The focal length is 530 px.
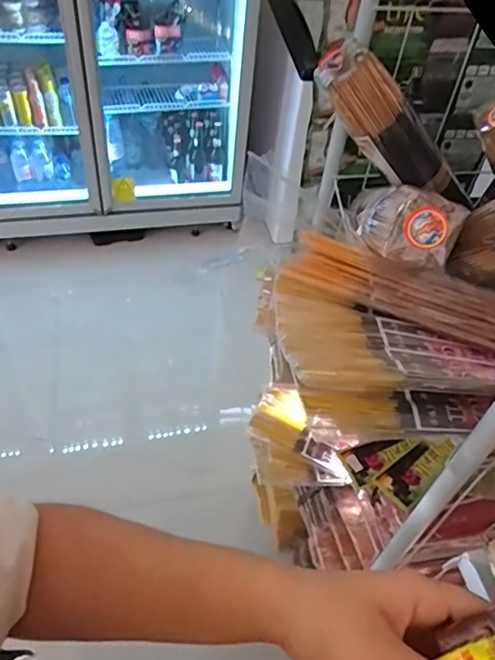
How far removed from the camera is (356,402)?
0.465 metres

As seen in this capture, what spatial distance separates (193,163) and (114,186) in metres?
0.351

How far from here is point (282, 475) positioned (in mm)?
911

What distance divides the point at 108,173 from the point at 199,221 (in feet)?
1.311

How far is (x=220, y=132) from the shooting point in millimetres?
2037

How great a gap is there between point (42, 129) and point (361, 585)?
1978 millimetres

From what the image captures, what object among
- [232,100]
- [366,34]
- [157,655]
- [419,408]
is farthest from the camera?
[232,100]

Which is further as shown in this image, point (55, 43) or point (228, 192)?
point (228, 192)

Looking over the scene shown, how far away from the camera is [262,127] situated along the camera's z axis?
2.002 meters

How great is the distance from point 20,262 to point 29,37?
0.847 meters

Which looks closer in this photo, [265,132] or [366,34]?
[366,34]

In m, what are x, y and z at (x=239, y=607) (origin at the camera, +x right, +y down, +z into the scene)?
(-0.005, 0.166, 0.314)

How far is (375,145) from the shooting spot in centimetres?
64.9

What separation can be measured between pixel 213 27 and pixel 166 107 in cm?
34.1

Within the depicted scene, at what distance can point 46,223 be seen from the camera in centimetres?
202.3

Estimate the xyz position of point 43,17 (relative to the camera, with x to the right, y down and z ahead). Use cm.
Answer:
(-64.7, -99.1, 167.2)

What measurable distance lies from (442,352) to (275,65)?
163.4 cm

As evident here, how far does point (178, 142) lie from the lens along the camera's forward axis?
6.899 feet

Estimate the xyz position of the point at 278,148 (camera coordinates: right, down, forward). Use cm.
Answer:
(12.4, -71.9, 208.8)

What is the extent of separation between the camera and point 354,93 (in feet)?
1.959

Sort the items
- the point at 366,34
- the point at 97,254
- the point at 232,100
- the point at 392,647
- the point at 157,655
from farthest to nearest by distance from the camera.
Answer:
the point at 97,254
the point at 232,100
the point at 157,655
the point at 366,34
the point at 392,647

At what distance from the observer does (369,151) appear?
66.1 centimetres
